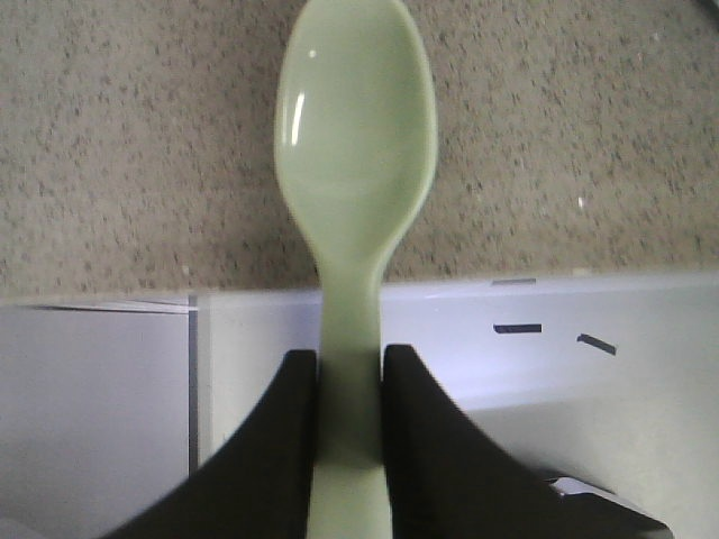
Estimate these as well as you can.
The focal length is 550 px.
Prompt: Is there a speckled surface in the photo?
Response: Yes, there is.

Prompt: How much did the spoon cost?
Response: Can't tell from the photo.

Prompt: the depth at point (78, 57) in inches?
Response: 10.9 inches

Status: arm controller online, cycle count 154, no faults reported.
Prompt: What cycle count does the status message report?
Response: 154 cycles

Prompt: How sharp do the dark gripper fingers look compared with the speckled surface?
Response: The dark gripper fingers look blurrier than the speckled surface.

